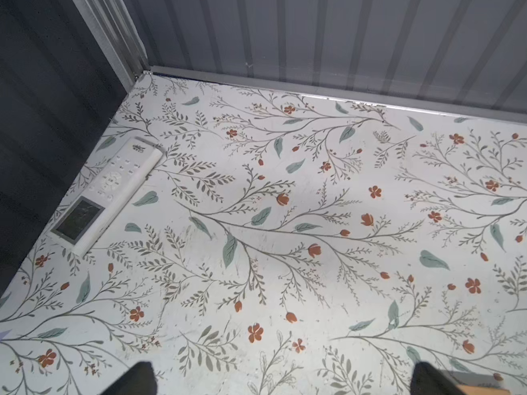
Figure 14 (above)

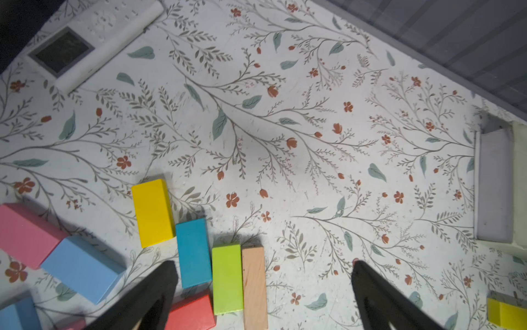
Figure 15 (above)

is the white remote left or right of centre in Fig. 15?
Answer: left
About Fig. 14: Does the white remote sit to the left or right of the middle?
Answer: left
